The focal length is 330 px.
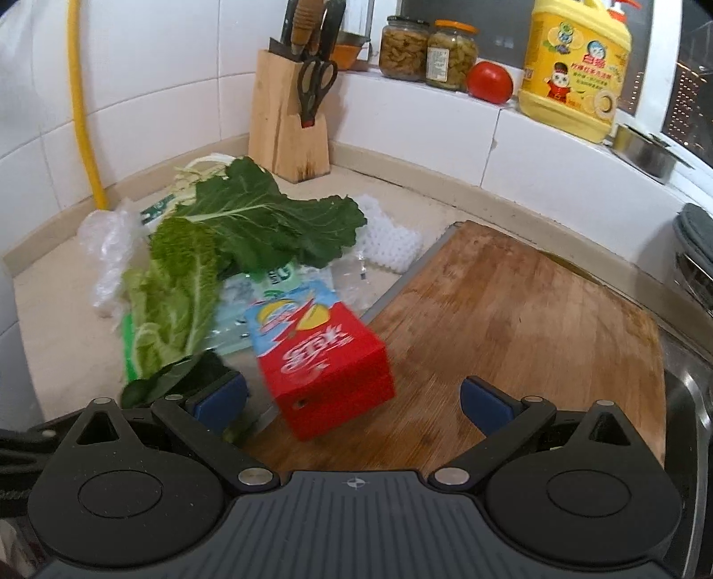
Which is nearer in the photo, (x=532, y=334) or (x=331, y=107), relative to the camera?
(x=532, y=334)

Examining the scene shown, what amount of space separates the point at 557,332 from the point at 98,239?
45.6 cm

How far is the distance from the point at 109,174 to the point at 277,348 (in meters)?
0.454

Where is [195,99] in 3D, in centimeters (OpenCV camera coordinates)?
(-27.7, -34.7, 45.1)

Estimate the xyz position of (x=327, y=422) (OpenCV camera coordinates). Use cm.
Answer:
(-1.6, 6.9, 17.8)

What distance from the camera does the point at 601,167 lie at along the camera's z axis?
1.066 feet

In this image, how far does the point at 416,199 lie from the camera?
49.0cm

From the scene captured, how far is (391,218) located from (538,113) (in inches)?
10.07

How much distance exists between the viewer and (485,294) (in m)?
0.301

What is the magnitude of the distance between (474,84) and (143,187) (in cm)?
54.1

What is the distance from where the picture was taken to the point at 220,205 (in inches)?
10.62

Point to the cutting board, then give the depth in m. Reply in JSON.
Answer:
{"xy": [534, 311], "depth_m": 0.289}

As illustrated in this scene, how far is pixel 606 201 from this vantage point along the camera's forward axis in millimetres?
343

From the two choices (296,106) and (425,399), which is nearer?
(425,399)

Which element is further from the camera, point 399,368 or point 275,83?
point 275,83

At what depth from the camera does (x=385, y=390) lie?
0.187m

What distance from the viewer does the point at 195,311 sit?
0.254 meters

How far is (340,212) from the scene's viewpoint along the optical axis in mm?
333
